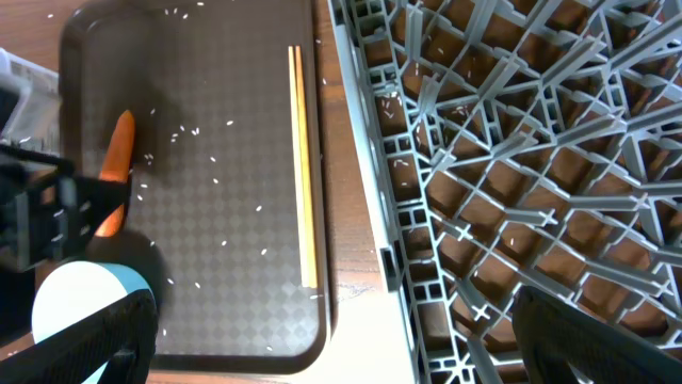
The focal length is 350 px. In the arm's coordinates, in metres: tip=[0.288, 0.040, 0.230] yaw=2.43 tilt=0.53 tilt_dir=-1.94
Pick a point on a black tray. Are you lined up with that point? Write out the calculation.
Black tray: pixel (195, 68)
Spot straight below the gripper: (378, 257)
Offset right in the picture ≈ -0.204 m
Offset up in the picture ≈ 0.185 m
Picture right, in the arm's axes = (cos(yaw), sin(yaw)) = (cos(2.43), sin(2.43)) = (-0.757, 0.653)
Picture up, in the arm's axes = (-sin(yaw), cos(yaw)) = (-0.653, -0.757)
Move = offset right × picture right + offset up × picture up = -0.204 × (-0.757, 0.653) + 0.185 × (-0.653, -0.757) = (0.034, -0.273) m
Target = tip + move = (0.288, 0.040) + (0.034, -0.273) = (0.322, -0.233) m
Length of the move = √(0.034² + (-0.273)²) = 0.275 m
Lined up (within 0.02 m)? 0.275 ≥ 0.02, so no
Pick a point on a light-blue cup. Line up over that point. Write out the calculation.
Light-blue cup: pixel (86, 286)
Spot straight below the gripper: (378, 257)
Offset right in the picture ≈ -0.290 m
Offset up in the picture ≈ -0.044 m
Picture right, in the arm's axes = (cos(yaw), sin(yaw)) = (cos(2.43), sin(2.43)) = (-0.757, 0.653)
Picture up, in the arm's axes = (-sin(yaw), cos(yaw)) = (-0.653, -0.757)
Move = offset right × picture right + offset up × picture up = -0.290 × (-0.757, 0.653) + (-0.044) × (-0.653, -0.757) = (0.248, -0.156) m
Target = tip + move = (0.288, 0.040) + (0.248, -0.156) = (0.536, -0.116) m
Length of the move = √(0.248² + (-0.156)²) = 0.293 m
Lined up before moving (within 0.02 m)? 0.293 ≥ 0.02, so no
